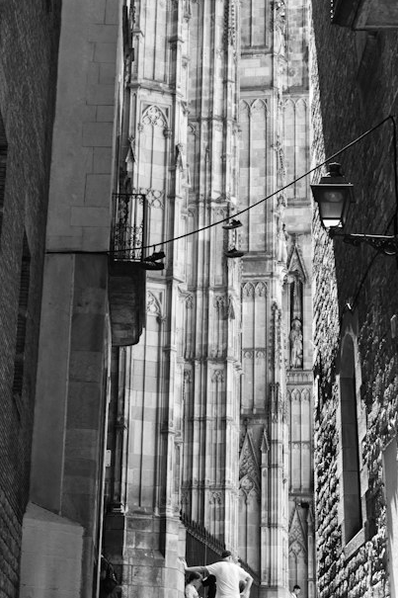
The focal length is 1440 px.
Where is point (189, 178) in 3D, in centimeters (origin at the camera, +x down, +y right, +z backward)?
(-358, -29, -4282)

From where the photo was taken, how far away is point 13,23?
37.7ft

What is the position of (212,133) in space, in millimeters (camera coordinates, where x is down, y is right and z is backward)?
(-4930, 415, -43011)

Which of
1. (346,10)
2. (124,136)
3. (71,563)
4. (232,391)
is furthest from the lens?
(232,391)

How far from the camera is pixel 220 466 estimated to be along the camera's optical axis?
39.2m

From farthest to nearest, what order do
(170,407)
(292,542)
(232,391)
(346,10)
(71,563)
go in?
(292,542), (232,391), (170,407), (71,563), (346,10)

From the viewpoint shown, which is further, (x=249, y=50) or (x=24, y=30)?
(x=249, y=50)

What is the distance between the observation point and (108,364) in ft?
66.2

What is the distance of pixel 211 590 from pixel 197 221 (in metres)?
16.4

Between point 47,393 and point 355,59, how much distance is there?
4.99 m

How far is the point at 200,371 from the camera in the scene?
1582 inches

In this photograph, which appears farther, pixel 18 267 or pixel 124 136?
pixel 124 136

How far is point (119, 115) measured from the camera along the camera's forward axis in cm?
2055

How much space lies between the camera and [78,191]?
1704cm

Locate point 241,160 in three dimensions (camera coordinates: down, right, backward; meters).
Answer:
(-4.66, 1.43, -48.54)

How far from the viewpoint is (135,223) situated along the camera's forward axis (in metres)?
24.1

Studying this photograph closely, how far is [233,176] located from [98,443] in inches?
1093

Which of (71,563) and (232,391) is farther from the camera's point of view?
(232,391)

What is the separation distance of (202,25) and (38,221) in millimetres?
29698

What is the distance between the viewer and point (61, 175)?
17.1 meters

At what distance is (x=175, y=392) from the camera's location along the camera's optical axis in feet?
115

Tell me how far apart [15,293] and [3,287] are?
97cm

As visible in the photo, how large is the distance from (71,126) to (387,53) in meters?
5.01
